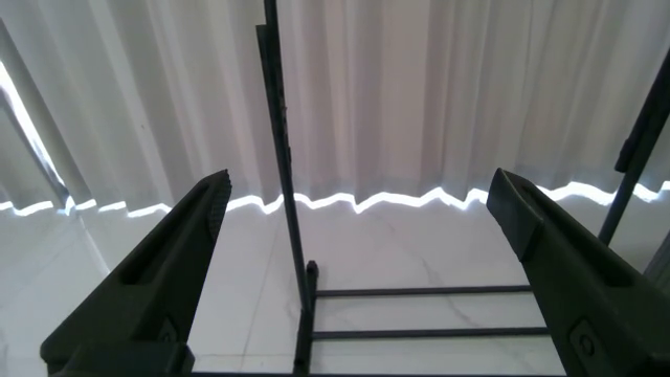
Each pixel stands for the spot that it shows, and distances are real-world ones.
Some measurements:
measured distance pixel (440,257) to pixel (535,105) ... 0.70 m
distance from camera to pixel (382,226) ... 1.28 m
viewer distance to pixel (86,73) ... 1.23 m
